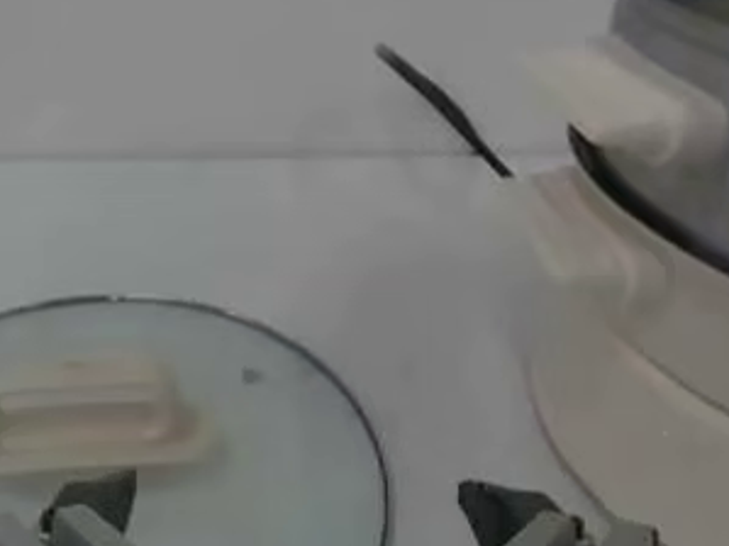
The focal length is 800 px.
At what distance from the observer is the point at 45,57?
1.912 feet

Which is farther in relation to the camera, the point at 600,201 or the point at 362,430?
the point at 362,430

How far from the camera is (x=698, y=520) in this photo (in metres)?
0.345

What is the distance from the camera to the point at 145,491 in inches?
14.10

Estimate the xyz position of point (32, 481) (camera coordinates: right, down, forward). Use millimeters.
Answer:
(-146, 92, 335)

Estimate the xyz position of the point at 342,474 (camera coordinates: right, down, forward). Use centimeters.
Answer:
(-1.1, 9.7, 38.5)

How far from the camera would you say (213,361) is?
440 mm

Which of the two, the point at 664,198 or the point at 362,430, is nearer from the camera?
the point at 664,198

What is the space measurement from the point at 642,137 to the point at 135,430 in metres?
0.231

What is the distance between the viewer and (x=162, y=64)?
60.6 cm

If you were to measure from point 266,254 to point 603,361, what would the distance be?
0.251 metres

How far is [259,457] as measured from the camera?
1.268ft

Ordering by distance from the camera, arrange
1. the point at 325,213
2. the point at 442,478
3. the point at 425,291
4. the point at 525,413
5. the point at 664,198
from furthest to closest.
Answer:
the point at 325,213 → the point at 425,291 → the point at 525,413 → the point at 442,478 → the point at 664,198

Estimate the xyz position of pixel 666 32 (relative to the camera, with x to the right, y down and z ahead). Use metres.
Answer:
(0.107, -0.086, 0.305)

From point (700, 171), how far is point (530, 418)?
18.5cm

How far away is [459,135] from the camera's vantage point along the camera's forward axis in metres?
0.695

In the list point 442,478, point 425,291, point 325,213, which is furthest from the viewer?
point 325,213

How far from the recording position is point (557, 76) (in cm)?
32.0

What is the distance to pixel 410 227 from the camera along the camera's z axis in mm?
597

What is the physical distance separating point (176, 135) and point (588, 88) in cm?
40.7

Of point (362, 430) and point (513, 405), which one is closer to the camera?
point (362, 430)

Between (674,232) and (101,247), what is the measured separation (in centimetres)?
36.2
